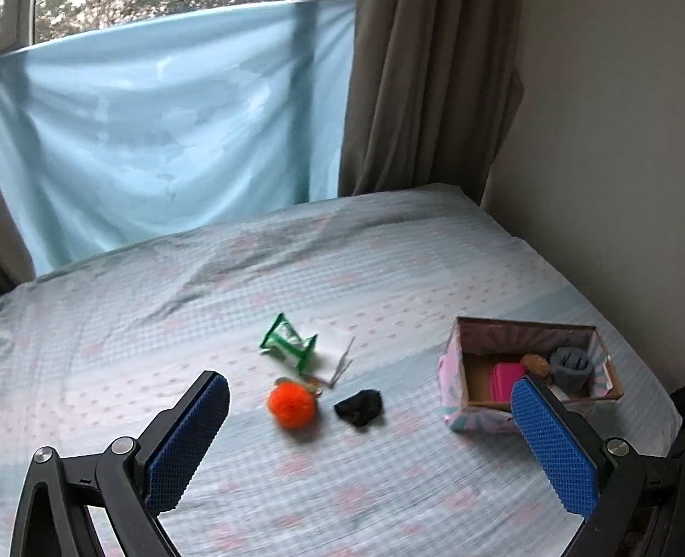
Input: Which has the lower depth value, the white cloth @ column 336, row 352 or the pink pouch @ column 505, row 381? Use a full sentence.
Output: Checking the white cloth @ column 336, row 352 against the pink pouch @ column 505, row 381, the one with less depth is the pink pouch.
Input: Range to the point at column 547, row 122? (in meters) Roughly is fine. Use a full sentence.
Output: Along the camera's viewing axis, the point at column 547, row 122 is 0.81 m out.
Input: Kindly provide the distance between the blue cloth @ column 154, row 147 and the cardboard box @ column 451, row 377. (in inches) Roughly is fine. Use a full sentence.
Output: From the blue cloth @ column 154, row 147 to the cardboard box @ column 451, row 377 it is 37 in.
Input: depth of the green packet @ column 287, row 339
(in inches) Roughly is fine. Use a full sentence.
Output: Looking through the camera, the green packet @ column 287, row 339 is about 24 in away.
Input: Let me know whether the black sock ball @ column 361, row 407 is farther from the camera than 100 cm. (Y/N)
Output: N.
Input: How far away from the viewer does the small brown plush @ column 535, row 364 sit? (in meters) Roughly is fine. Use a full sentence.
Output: The z-distance from the camera to the small brown plush @ column 535, row 364 is 0.54 m.
